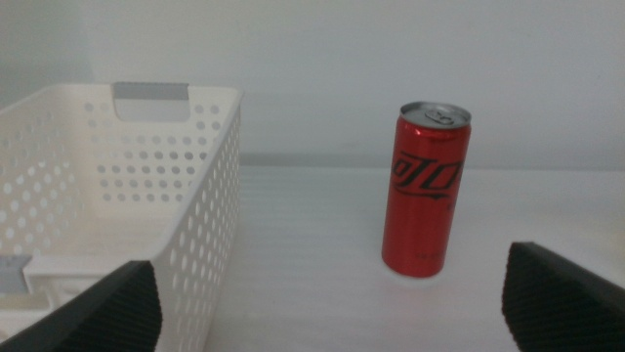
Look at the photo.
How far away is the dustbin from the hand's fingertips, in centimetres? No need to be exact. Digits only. 39
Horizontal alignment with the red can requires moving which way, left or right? right
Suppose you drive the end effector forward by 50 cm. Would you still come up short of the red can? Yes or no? no
